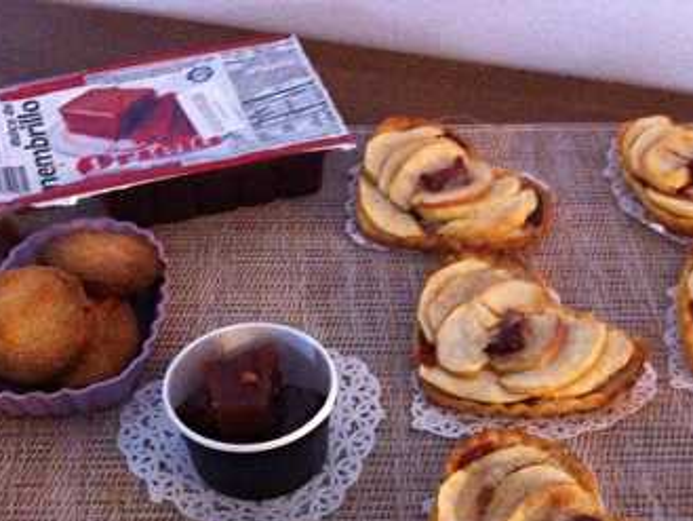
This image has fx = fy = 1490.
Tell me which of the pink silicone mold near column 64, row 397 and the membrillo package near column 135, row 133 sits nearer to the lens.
the pink silicone mold
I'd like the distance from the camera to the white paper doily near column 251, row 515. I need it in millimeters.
539mm
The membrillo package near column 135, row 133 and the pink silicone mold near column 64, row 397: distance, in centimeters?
14.5cm
